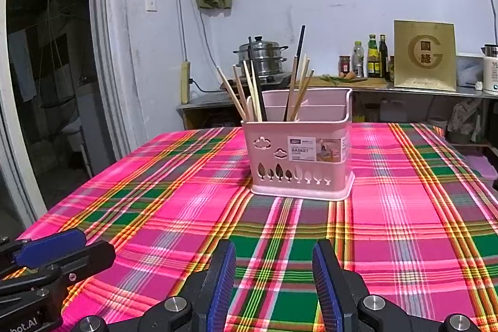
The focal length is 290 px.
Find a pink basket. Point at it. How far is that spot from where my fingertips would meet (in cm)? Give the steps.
Where the fingertips would meet: pixel (274, 255), depth ≈ 12.9 cm
Pink basket: pixel (301, 158), depth ≈ 38.4 cm
Ahead = object depth - fingertip depth = 38.4 - 12.9 = 25.5 cm
Right of the fingertips ≈ 3.8 cm
Down from the fingertips ≈ -6.0 cm
Straight-line distance = √(ahead² + right² + down²) = √(25.5² + 3.8² + (-6.0)²) = 26.5 cm
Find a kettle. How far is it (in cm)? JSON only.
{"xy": [497, 81], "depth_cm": 96.4}
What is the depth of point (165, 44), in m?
1.33
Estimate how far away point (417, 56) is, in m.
1.07
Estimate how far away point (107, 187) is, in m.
0.52
